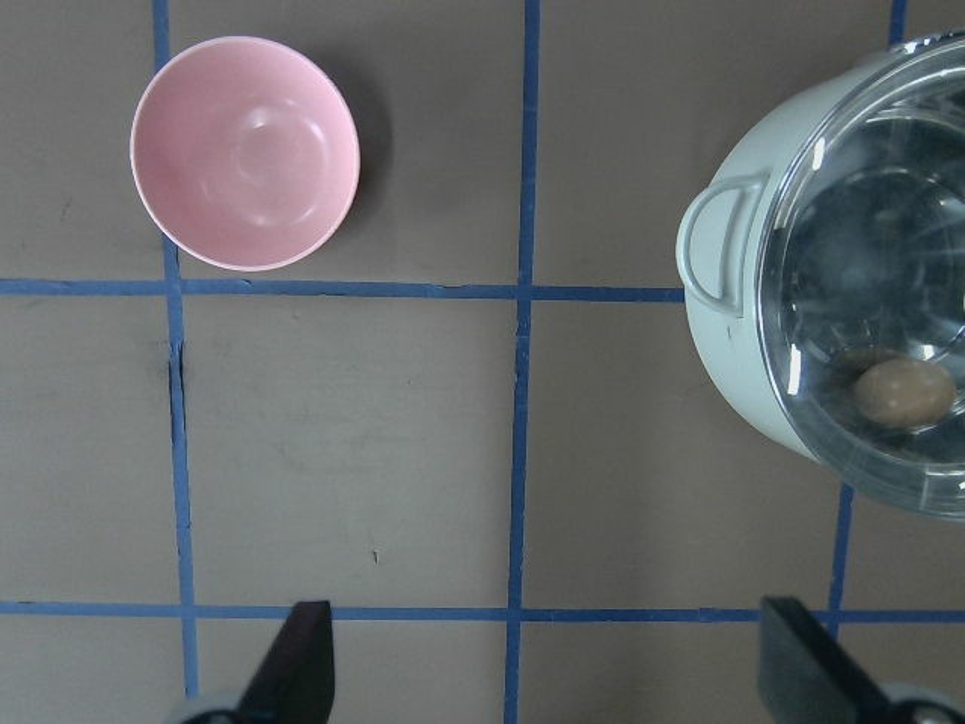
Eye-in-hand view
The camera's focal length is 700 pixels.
TCP correction for the lid at pixel x=863, y=252: 22.9 cm to the right, 9.8 cm up
end effector lateral offset to the tan egg at pixel x=902, y=392: 23.9 cm to the right
the pink bowl at pixel x=243, y=134 offset from gripper (L/R): 17.1 cm to the left
vertical aim offset for the tan egg at pixel x=902, y=392, gripper frame: 1.2 cm up
